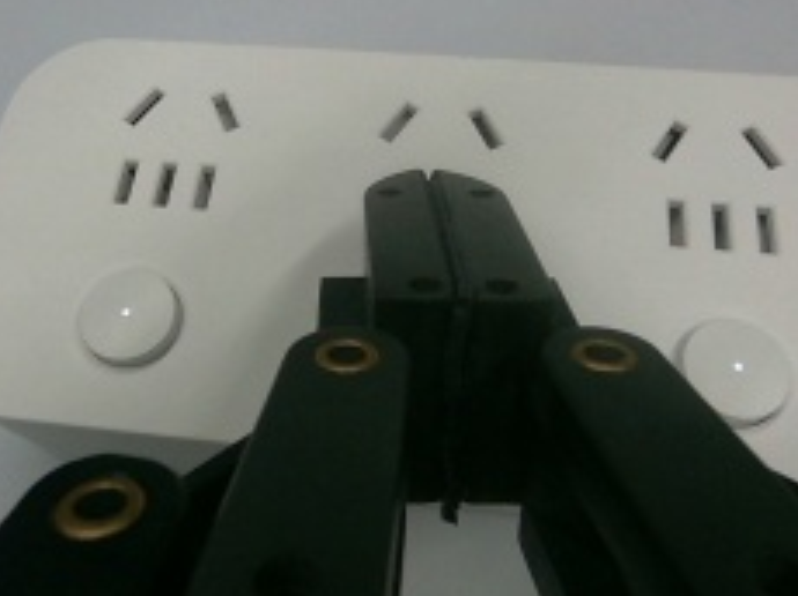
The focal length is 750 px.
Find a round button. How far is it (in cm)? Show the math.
Position in the image: (733, 369)
Endpoints: (696, 326), (779, 409)
Size in pixels = sqrt((779 - 696)^2 + (409 - 326)^2) = 117 px
Physical size: about 1.5 cm
Depth = focal length * physical size / size in pixels = 750 * 1.5 / 117 = 9.6 cm
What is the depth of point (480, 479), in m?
0.087
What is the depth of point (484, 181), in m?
0.113
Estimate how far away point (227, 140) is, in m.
0.120
